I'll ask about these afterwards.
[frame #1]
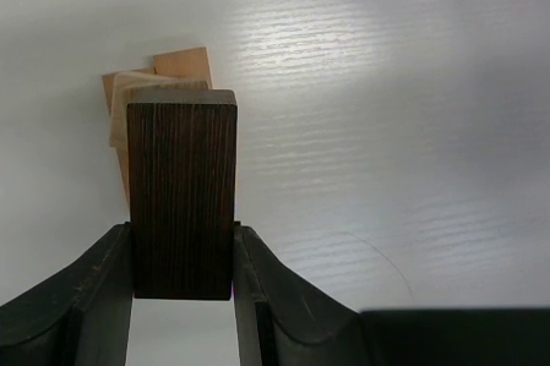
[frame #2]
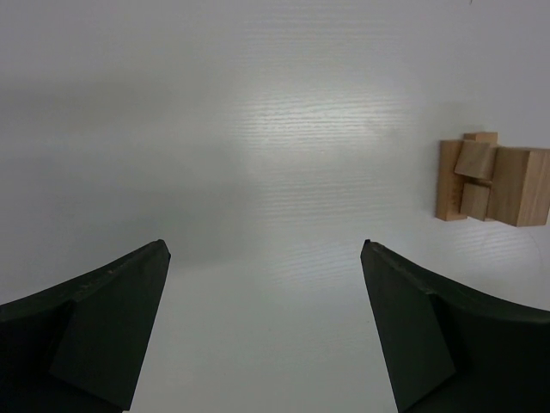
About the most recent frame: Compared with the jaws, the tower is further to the right in the image.
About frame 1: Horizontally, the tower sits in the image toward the left.
